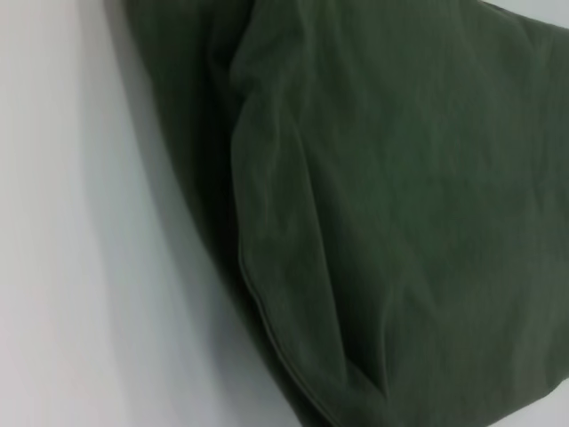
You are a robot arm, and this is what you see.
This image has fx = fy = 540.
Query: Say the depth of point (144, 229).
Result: ~18.3 centimetres
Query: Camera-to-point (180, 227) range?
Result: ~19.1 centimetres
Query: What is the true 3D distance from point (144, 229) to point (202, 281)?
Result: ~2.8 centimetres
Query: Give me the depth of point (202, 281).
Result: ~19.4 centimetres
